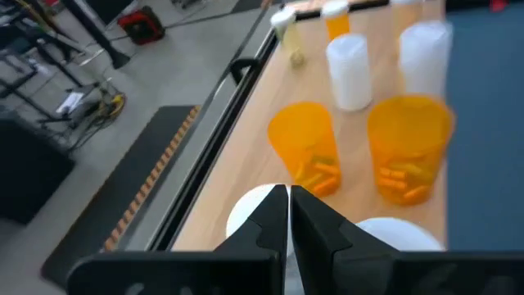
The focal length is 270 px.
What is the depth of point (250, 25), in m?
2.74
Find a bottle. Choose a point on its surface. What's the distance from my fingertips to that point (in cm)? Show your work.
Where the fingertips would meet: pixel (288, 196), depth ≈ 11.0 cm
Bottle: pixel (330, 13), depth ≈ 25.6 cm
Ahead = object depth − fingertip depth = 25.6 − 11.0 = 14.6 cm
Right of the fingertips ≈ 5.4 cm
Down from the fingertips ≈ -15.1 cm
Distance = √(ahead² + right² + down²) = √(14.6² + 5.4² + (-15.1)²) = 21.7 cm
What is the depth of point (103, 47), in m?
3.18
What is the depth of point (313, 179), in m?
0.20
